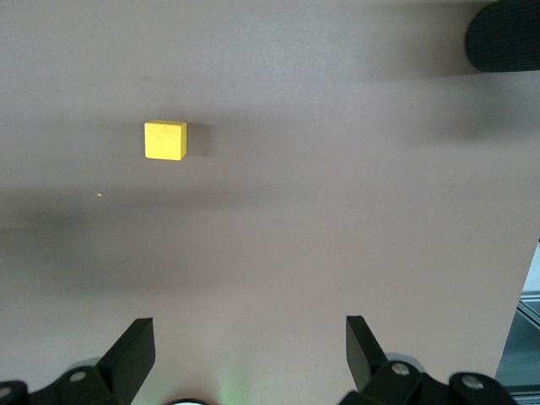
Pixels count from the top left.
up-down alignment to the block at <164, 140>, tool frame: 11.3 cm up
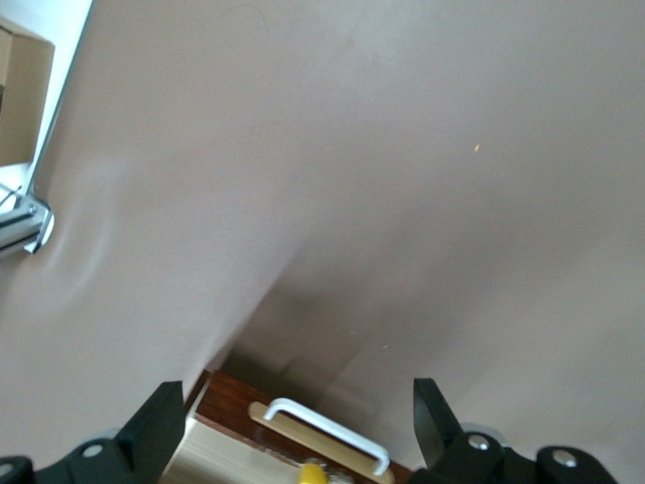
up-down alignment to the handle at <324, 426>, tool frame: 19.6 cm down
